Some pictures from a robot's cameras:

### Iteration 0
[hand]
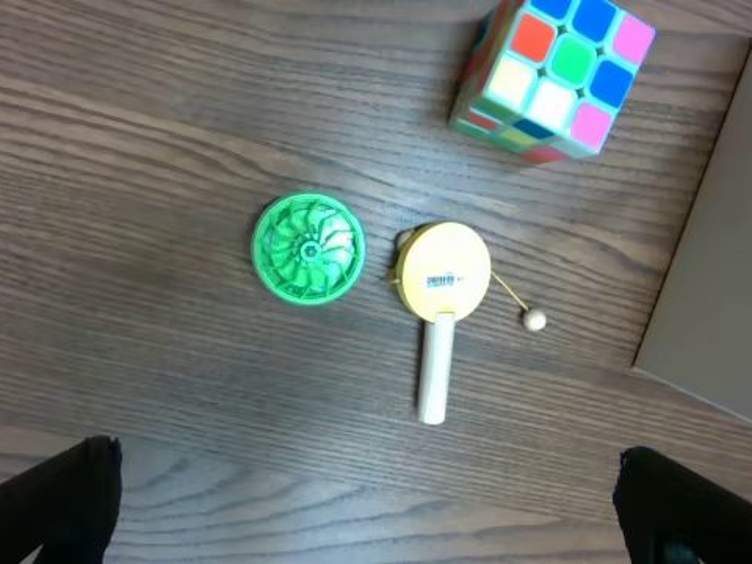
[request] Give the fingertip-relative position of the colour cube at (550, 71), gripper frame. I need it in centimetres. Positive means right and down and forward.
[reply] (+7.2, -6.0, +14.9)

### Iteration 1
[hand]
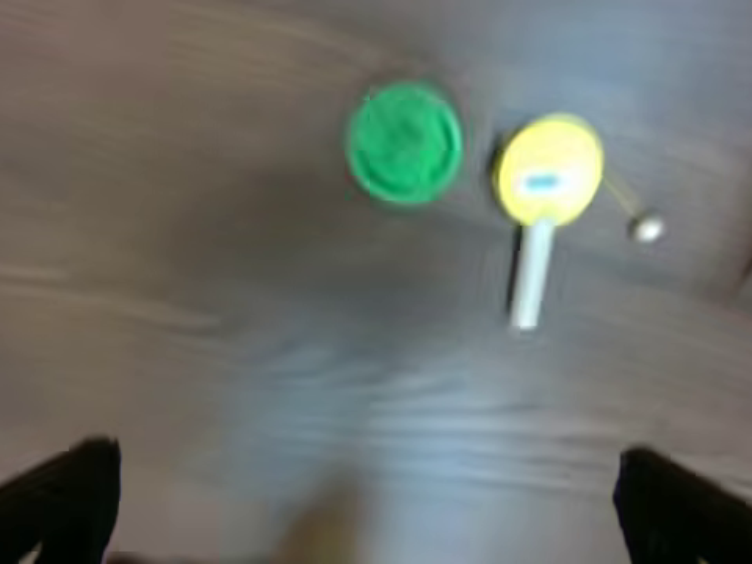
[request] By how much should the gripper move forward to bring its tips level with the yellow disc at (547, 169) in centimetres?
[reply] 17.2

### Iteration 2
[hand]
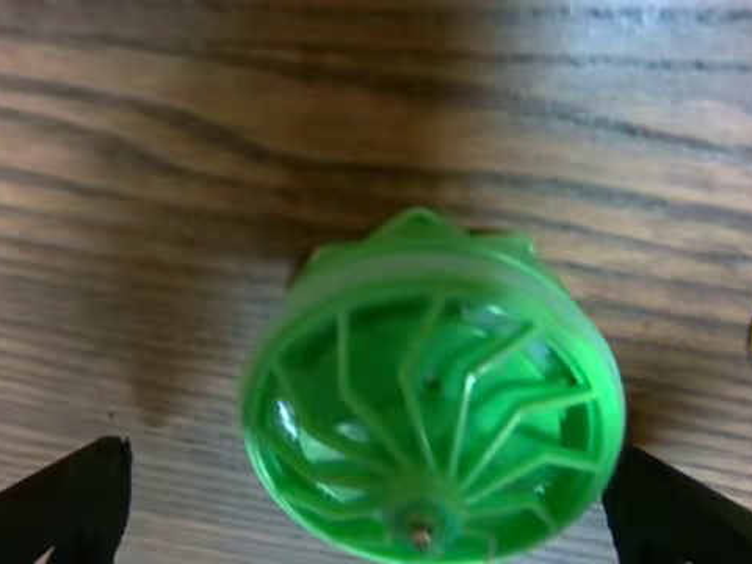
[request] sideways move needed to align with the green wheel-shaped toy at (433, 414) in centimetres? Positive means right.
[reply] +0.9
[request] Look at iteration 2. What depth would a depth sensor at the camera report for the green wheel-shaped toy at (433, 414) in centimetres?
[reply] 6.4
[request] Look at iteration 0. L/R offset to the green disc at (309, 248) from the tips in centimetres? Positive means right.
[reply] -2.8
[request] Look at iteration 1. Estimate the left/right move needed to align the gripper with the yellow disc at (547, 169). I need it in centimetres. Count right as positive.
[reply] +8.4
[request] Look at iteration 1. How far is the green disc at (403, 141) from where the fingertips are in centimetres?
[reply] 17.8
